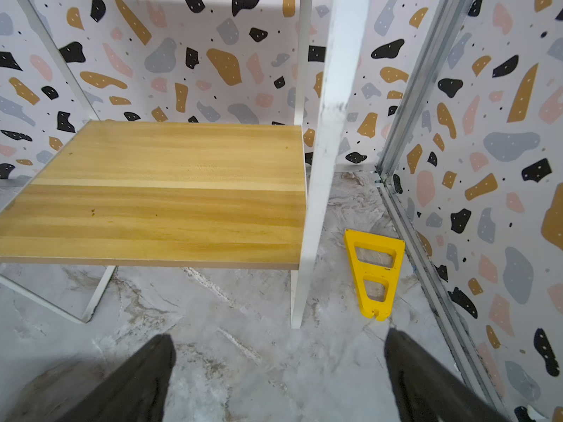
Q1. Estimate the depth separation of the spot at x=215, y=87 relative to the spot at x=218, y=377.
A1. Estimated 13.0 cm.

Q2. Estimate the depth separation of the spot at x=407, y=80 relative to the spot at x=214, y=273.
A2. Estimated 6.6 cm.

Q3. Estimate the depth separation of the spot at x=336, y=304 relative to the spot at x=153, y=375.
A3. Estimated 25.0 cm.

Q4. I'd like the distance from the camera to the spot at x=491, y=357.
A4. The depth is 31.9 cm.

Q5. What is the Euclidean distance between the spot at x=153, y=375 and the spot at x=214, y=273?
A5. Somewhere around 28.6 cm.

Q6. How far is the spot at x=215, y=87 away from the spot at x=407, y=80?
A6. Just about 34.3 cm.

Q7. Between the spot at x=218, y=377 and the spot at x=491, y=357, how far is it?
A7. Around 35.8 cm, point to point.

